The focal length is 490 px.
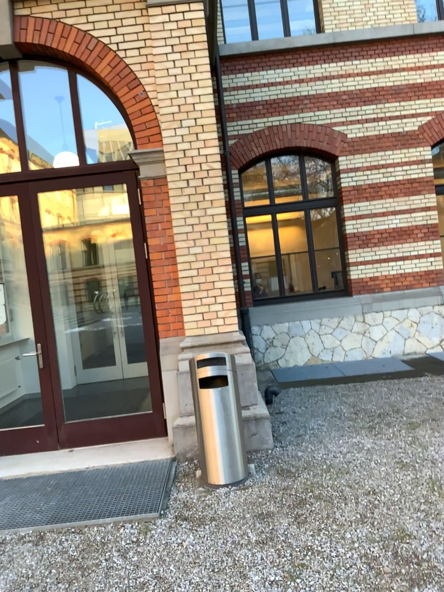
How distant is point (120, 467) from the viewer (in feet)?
14.1

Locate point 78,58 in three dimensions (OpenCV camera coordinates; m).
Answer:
(-1.35, -2.20, 4.70)

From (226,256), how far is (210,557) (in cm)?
261

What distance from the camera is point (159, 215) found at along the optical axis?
4.78 metres

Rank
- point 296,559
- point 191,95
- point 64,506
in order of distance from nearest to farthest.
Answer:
point 296,559 < point 64,506 < point 191,95

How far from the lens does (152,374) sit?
500cm

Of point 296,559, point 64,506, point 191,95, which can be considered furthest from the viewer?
point 191,95

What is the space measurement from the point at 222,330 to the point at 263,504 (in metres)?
1.68

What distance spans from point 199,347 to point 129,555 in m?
1.99

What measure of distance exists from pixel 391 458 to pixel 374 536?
1.16m

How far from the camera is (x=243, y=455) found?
13.2ft

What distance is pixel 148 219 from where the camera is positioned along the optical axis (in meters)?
4.86

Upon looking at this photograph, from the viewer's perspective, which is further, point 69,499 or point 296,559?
point 69,499

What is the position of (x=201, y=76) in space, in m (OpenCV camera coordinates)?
(-0.18, -1.98, 4.59)

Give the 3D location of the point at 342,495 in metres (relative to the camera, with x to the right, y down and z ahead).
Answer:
(0.84, 1.42, 3.42)

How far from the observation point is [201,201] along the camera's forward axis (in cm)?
463

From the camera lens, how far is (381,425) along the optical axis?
15.3 feet

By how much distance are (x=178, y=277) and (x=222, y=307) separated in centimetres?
51

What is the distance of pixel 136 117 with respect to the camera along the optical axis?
4.78 meters

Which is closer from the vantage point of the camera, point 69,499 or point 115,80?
point 69,499

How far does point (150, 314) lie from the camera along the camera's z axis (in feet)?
16.2

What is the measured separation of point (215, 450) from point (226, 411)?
31cm
